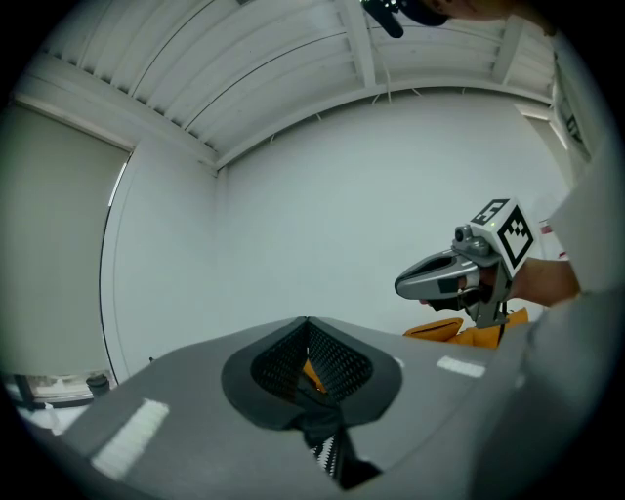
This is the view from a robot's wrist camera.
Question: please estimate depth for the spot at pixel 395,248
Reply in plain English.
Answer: It's about 0.92 metres away.

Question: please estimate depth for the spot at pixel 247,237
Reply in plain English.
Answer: It's about 1.39 metres away.

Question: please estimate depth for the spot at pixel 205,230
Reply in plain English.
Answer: It's about 1.40 metres away.

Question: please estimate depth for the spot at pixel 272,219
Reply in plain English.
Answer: It's about 1.32 metres away.

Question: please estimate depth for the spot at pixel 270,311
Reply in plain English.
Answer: It's about 1.17 metres away.

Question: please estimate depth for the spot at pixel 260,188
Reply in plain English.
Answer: It's about 1.44 metres away.

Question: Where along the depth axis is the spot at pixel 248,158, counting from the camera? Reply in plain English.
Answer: Maybe 1.62 metres.

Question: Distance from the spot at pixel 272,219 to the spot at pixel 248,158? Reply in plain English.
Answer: Straight line: 1.02 metres.

